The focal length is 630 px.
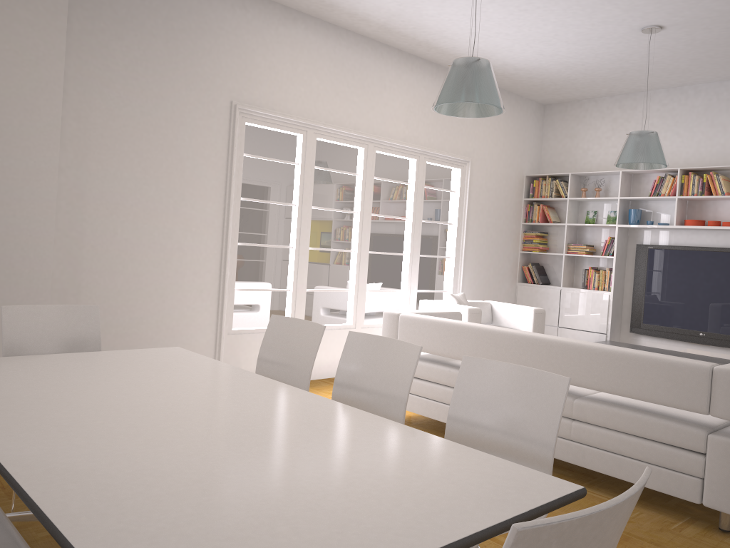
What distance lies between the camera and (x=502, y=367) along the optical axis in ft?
8.06

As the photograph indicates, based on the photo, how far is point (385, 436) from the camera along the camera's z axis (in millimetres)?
2069

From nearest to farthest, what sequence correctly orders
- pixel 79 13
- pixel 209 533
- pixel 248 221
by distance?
1. pixel 209 533
2. pixel 79 13
3. pixel 248 221

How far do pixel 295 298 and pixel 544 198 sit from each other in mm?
3965

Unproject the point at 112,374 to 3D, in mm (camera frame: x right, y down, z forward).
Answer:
(-1076, 484, 2698)

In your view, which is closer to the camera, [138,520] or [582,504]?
[138,520]

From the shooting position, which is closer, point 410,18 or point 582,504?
point 582,504

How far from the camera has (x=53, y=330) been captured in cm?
327

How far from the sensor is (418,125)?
709cm

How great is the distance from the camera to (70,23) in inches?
179

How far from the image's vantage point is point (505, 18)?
574cm

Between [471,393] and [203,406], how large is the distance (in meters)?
1.02

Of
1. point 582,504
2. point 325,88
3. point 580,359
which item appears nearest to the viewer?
point 582,504

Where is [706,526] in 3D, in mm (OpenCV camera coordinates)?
(1792, 1394, 3321)

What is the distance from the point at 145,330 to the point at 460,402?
334cm

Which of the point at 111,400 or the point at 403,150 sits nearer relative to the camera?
the point at 111,400

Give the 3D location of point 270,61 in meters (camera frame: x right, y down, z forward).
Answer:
(-0.85, -1.80, 5.71)

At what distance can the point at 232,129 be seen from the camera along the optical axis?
5.47 meters

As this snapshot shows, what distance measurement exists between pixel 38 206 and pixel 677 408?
4.17 metres

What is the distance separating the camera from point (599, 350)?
3.70 m

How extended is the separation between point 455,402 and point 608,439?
1.61m

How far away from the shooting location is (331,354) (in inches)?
253

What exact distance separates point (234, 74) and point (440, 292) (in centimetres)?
356
